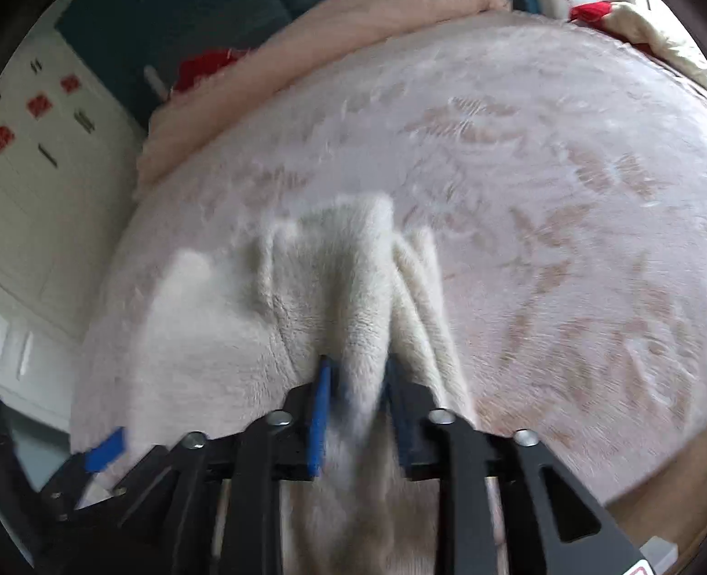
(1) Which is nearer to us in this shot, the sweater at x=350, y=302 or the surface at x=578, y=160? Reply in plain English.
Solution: Comparing how far the sweater at x=350, y=302 and the surface at x=578, y=160 are from the camera, the nearer is the sweater at x=350, y=302.
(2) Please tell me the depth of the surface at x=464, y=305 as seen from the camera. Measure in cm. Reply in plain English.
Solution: In camera coordinates, the surface at x=464, y=305 has a depth of 15.8 cm.
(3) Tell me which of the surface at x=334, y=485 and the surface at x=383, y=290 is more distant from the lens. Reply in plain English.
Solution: Comparing how far the surface at x=334, y=485 and the surface at x=383, y=290 are from the camera, the farther is the surface at x=383, y=290.
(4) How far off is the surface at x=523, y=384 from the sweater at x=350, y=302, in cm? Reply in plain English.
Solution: The direct distance between the sweater at x=350, y=302 and the surface at x=523, y=384 works out to 9.5 cm.
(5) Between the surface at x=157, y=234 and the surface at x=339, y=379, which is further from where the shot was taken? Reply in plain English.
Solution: In this photo, of the surface at x=339, y=379 and the surface at x=157, y=234, the more distant one is the surface at x=157, y=234.
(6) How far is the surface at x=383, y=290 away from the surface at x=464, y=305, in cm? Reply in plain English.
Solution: Straight-line distance, the surface at x=383, y=290 to the surface at x=464, y=305: 6.1 cm.
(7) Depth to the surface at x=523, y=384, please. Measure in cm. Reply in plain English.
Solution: Looking through the camera, the surface at x=523, y=384 is about 11.7 cm away.
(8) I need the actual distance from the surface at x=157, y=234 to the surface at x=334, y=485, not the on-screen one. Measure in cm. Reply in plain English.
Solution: A string stretched from the surface at x=157, y=234 to the surface at x=334, y=485 would measure 61.4 cm.
